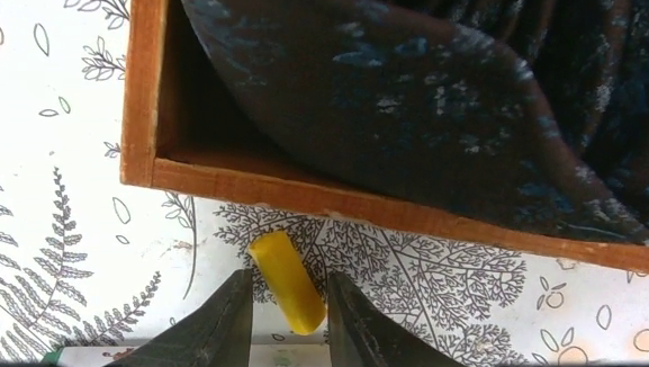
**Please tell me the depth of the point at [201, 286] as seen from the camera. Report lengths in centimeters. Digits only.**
15

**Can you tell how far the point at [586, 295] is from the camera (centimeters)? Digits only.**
16

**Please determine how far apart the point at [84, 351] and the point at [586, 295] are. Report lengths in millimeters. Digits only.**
162

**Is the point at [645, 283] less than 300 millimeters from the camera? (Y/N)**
Y

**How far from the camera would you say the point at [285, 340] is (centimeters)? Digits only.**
16

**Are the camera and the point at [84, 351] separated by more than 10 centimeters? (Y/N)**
Y

